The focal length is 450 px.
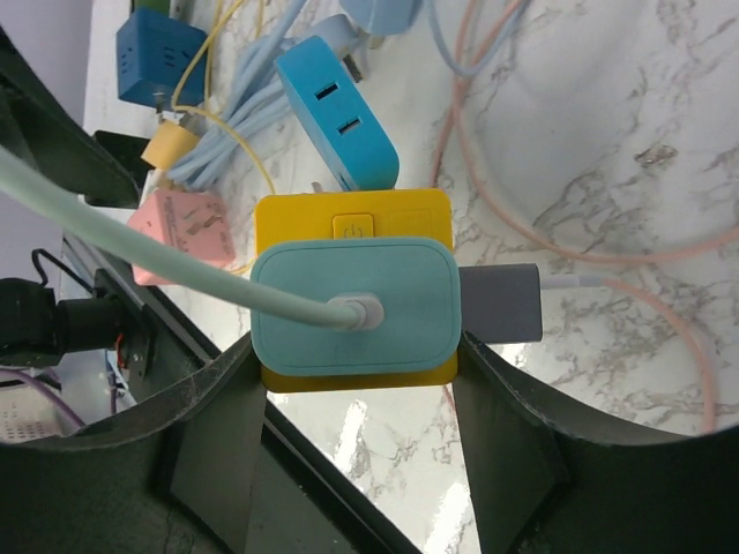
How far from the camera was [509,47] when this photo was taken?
20.6cm

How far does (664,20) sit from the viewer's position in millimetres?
165

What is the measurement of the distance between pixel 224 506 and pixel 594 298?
157mm

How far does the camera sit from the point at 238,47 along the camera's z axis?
14.46 inches

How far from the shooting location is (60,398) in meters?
0.712

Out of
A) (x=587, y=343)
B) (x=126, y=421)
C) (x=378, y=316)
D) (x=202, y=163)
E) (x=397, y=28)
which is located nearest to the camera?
(x=126, y=421)

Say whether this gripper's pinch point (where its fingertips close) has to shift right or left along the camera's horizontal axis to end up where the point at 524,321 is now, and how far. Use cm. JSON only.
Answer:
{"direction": "right", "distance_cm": 5.6}

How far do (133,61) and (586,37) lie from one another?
346 mm

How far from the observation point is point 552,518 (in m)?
0.069

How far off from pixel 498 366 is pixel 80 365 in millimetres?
767

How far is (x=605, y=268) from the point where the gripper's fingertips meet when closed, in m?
0.106

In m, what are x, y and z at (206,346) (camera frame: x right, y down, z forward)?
(-0.153, 0.065, 0.426)

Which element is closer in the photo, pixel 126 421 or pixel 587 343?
pixel 126 421

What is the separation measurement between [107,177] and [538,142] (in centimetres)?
19.7

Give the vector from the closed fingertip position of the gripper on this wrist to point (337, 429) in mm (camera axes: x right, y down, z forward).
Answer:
(-18, 79, 147)

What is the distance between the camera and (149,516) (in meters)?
0.065

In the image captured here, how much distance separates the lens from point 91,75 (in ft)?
2.090

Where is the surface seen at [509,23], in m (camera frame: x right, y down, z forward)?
(0.065, -0.117, 0.206)

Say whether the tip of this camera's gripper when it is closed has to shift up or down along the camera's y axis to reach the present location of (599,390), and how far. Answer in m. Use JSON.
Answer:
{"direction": "down", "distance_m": 0.026}

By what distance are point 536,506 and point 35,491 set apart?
0.071m

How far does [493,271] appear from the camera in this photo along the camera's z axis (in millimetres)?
157

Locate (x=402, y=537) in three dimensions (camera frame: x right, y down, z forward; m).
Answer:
(0.020, 0.152, 0.263)

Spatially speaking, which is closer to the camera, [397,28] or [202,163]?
[397,28]

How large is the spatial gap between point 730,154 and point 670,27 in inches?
2.06

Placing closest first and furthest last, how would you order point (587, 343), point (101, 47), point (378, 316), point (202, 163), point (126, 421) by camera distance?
point (126, 421), point (378, 316), point (587, 343), point (202, 163), point (101, 47)

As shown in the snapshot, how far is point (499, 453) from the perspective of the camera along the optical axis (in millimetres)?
96

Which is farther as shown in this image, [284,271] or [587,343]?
[587,343]
